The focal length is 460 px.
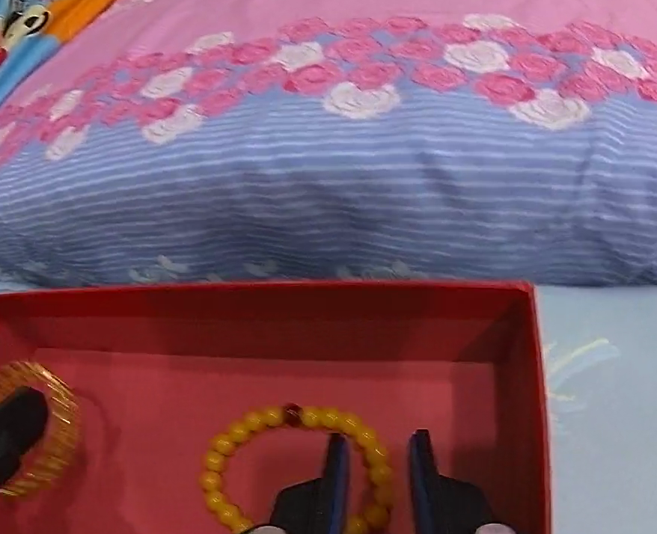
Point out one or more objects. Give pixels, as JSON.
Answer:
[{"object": "bead bracelet", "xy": [254, 456]}, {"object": "gold bangle", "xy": [65, 426]}]

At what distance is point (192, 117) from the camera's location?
248mm

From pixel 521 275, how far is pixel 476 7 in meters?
0.209

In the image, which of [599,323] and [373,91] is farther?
[373,91]

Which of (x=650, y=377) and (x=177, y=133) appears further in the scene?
(x=177, y=133)

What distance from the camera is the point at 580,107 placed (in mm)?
192

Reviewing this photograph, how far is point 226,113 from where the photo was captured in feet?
0.795

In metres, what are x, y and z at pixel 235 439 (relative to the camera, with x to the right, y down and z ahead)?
(-0.035, 0.062, 0.160)

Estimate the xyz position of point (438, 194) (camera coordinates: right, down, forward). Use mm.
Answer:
(47, -32, 196)

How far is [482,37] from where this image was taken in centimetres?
25.3

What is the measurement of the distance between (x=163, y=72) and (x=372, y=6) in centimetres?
15.6

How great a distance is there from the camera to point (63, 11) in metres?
0.467

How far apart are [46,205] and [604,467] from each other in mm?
323

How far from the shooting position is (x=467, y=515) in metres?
0.076

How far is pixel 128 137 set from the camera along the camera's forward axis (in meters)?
0.251

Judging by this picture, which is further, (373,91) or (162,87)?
(162,87)

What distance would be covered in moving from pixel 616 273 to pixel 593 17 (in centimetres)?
21.2

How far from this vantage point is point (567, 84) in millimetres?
207
